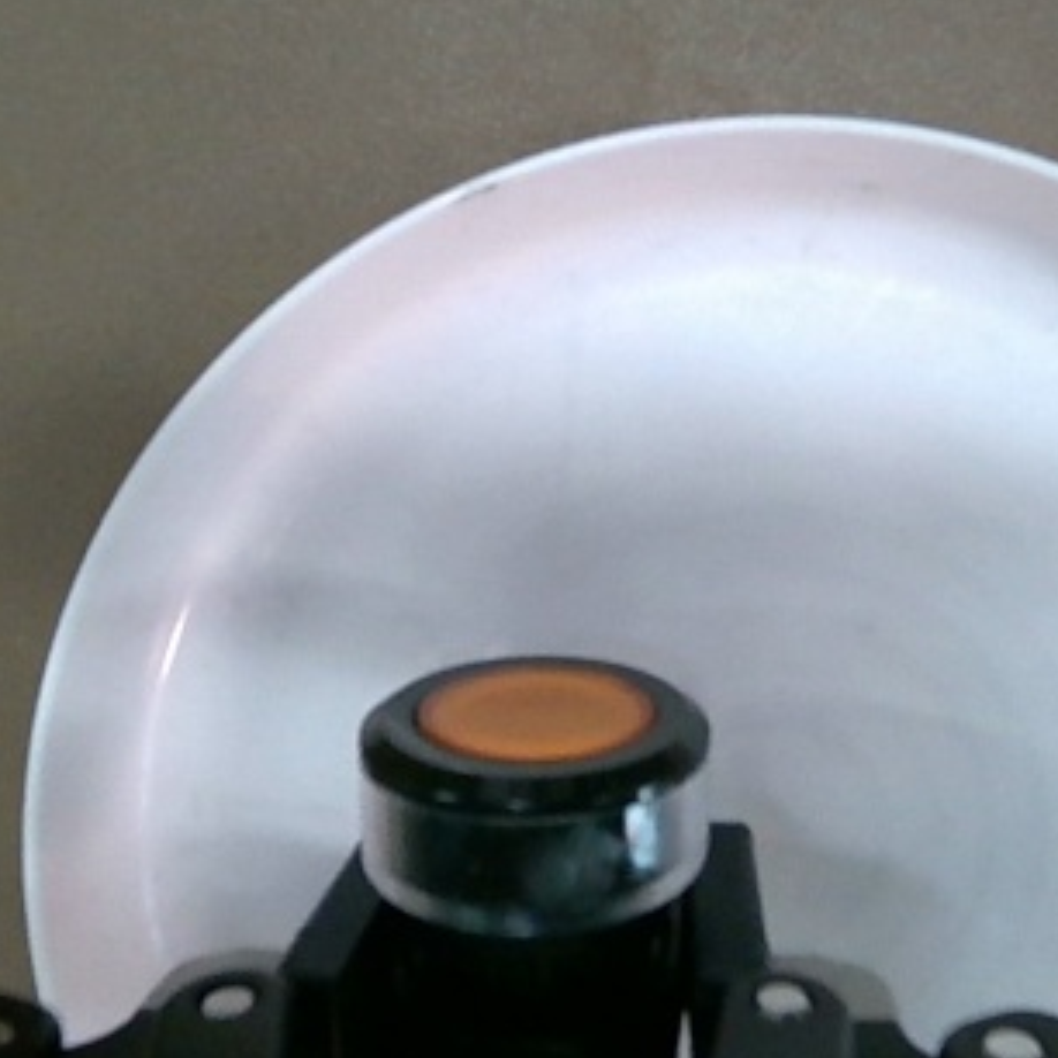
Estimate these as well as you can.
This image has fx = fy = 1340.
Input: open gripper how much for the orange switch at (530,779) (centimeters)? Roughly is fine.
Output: I'd say 3 centimeters.
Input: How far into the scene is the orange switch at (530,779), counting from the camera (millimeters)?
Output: That's 126 millimeters.
